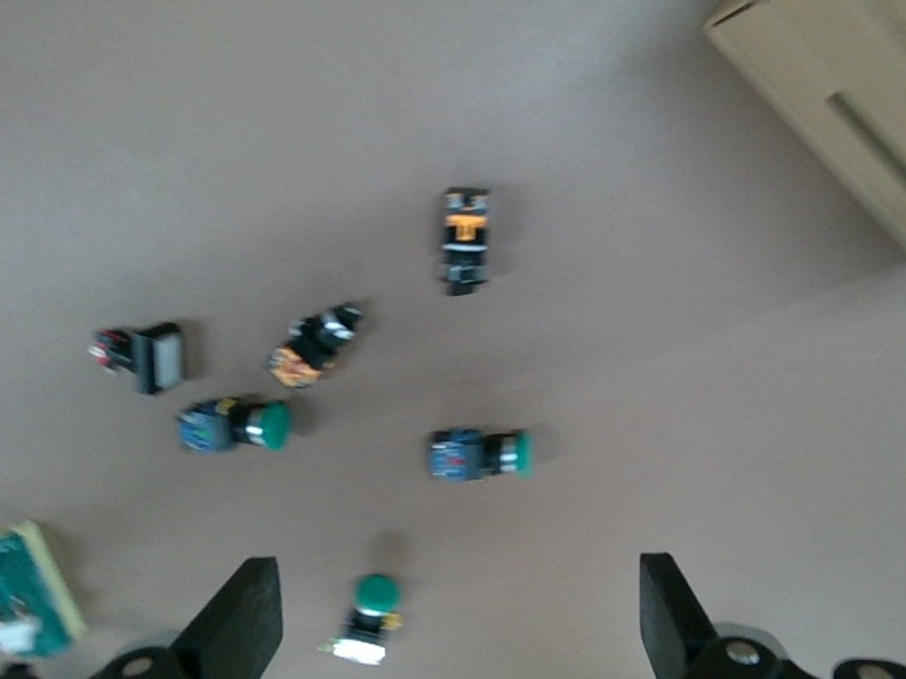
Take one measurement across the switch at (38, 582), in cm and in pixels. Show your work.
True size ~ 11.4 cm
Edge pixels: (38, 527), (38, 657)
Apparent size = 657 - 527 = 130 px
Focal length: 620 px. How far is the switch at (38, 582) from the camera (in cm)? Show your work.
Depth = focal length * true size / apparent size = 620 * 11.4 / 130 = 54.4 cm
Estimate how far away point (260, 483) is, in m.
0.53
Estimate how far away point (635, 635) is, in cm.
57.5
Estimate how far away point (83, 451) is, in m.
0.52
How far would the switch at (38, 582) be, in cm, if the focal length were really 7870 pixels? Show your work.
Depth = focal length * true size / apparent size = 7870 * 11.4 / 130 = 690.1 cm
